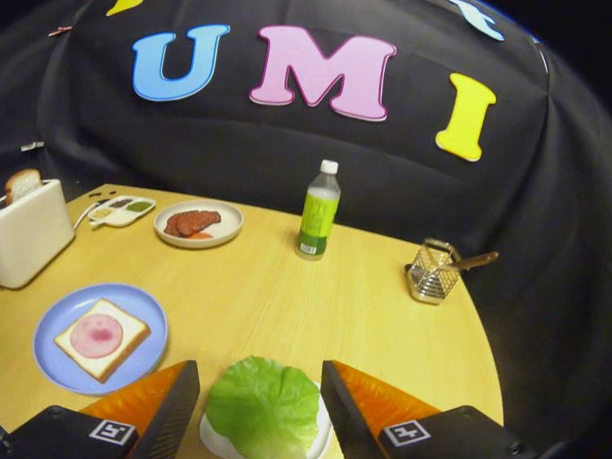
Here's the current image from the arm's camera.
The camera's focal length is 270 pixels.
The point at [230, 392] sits 0.218 m from the camera.
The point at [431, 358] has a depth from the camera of 0.332 m.
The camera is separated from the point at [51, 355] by 0.181 m.
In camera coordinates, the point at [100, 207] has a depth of 0.577 m.
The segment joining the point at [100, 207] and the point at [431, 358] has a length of 0.849 m.
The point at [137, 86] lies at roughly 0.598 m from the camera.
